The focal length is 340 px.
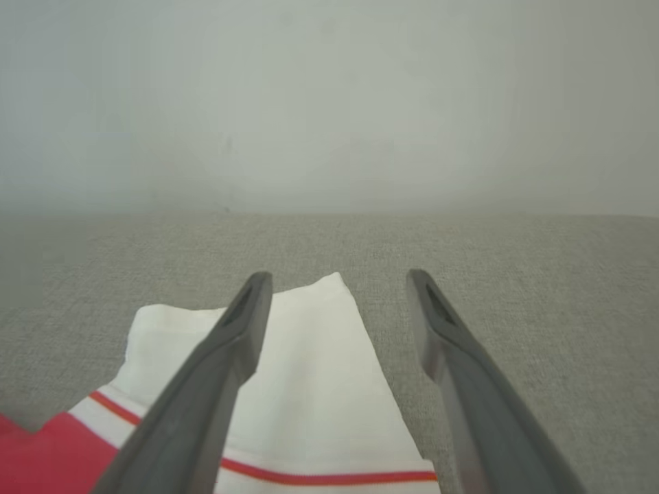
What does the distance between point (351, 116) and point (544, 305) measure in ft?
0.850

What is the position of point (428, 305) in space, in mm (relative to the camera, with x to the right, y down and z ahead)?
(28, 16, 91)

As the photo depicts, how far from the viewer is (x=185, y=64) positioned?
34.4cm

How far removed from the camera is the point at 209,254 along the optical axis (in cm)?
25.3

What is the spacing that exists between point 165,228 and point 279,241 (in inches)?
4.06

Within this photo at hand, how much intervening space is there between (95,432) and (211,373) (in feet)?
0.398

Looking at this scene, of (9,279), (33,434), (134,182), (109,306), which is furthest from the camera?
(134,182)

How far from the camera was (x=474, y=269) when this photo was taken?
0.722 feet

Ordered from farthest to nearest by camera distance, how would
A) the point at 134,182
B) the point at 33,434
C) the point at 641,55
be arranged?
the point at 134,182
the point at 641,55
the point at 33,434

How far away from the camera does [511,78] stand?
31.7 centimetres

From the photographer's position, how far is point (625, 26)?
27.9 cm

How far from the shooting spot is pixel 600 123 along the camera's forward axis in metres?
0.329

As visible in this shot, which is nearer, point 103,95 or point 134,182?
point 103,95

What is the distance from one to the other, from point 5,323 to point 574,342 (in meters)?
0.335

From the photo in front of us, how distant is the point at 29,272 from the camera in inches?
10.00

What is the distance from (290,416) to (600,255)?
0.765 ft

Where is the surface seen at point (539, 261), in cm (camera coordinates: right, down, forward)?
(14.5, 1.0, 22.2)

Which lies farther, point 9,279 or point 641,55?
point 641,55

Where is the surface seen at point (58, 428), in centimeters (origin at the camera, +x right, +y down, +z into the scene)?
(-12.3, 8.2, 15.1)

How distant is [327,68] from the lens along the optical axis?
1.092 feet

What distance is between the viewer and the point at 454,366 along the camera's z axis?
7.2 cm

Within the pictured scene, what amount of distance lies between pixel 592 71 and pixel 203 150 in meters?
0.401

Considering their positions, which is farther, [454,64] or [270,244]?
[454,64]
